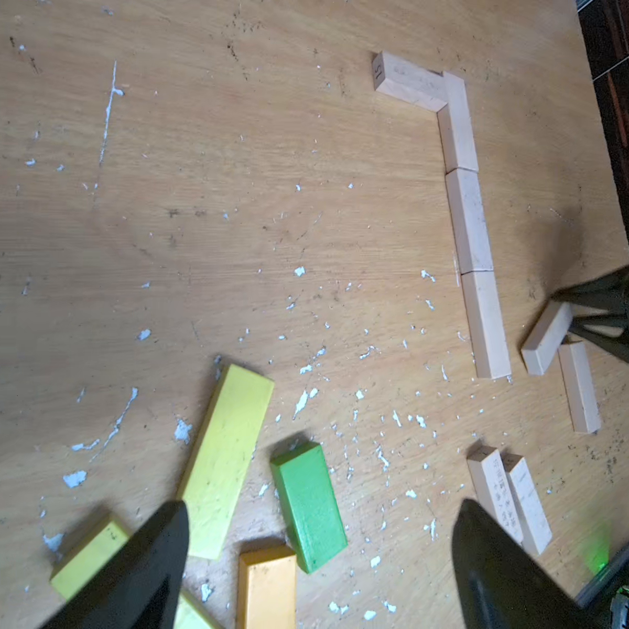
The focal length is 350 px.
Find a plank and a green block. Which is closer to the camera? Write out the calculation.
Plank: pixel (575, 365), depth ~ 37.6 cm
Green block: pixel (302, 481), depth ~ 20.6 cm
Compare the depths: 20.6 < 37.6
Closer to the camera: green block
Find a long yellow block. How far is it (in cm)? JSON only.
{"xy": [107, 538], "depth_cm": 15.7}
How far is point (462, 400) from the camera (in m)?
0.302
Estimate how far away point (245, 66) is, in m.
0.241
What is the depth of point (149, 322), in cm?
19.0
